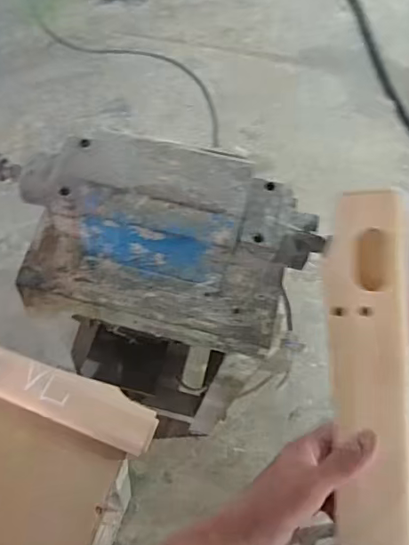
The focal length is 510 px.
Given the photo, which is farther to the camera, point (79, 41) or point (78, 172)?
point (79, 41)

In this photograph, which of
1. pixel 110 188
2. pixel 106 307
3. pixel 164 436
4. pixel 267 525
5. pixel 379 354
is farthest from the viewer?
pixel 164 436

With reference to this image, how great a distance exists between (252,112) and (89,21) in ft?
2.649

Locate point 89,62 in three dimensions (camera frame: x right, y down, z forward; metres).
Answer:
(-0.483, -0.847, 2.117)

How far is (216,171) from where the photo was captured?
759 mm

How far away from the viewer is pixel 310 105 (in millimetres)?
2121

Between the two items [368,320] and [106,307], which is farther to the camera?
[106,307]

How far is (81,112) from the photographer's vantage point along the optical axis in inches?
79.57

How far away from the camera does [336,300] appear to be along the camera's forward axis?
0.476 meters

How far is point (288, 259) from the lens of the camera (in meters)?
0.798

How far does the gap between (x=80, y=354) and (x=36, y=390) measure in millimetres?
674

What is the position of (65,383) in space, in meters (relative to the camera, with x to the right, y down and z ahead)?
(-0.194, 0.154, 0.670)

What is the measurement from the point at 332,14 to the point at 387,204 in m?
2.169

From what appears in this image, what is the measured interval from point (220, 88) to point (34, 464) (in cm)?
179.2

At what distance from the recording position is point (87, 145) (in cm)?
79.8

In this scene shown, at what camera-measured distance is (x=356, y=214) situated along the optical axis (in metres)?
0.488

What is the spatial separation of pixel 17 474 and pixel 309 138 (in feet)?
5.738

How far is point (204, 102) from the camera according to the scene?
2.127m

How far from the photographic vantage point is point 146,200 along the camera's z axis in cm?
72.6

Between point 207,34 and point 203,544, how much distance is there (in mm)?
2249

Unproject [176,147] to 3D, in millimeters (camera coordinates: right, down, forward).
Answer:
(-46, -182, 770)

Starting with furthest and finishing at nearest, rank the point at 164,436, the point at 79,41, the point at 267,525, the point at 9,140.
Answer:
1. the point at 79,41
2. the point at 9,140
3. the point at 164,436
4. the point at 267,525

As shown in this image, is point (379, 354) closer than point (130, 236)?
Yes
